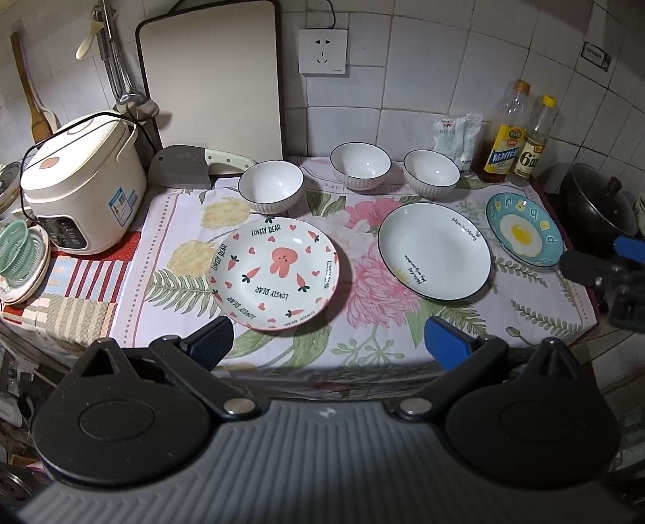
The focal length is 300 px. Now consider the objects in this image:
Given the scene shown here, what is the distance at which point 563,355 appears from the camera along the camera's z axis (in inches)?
2.73

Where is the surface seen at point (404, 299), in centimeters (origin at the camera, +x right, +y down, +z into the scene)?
(12.4, 7.8, 45.3)

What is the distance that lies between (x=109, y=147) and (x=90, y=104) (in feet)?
0.69

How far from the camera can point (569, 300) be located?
0.45 meters

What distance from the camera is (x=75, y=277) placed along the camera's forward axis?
1.487ft

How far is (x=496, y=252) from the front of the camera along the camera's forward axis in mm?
512

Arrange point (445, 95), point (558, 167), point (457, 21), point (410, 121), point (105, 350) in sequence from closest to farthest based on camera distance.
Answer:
1. point (105, 350)
2. point (457, 21)
3. point (445, 95)
4. point (410, 121)
5. point (558, 167)

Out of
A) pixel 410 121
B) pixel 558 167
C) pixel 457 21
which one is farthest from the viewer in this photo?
pixel 558 167

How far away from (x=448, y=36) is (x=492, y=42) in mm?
99

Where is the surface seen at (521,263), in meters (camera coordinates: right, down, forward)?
(0.384, 0.027, 0.498)

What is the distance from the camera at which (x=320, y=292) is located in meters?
0.44

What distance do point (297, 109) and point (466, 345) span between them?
22.70 inches

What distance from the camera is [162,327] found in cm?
41.3

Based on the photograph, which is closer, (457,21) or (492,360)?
(492,360)

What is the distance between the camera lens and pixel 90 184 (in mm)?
383

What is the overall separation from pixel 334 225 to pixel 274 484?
0.51 metres

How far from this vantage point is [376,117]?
58.3 cm

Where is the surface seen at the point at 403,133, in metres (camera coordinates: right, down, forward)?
(0.172, -0.254, 0.614)

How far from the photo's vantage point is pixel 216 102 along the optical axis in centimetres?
49.8

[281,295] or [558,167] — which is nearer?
[281,295]

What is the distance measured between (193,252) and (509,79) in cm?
72.8

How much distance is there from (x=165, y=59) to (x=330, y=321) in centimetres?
55.1

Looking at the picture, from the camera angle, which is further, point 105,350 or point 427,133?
point 427,133
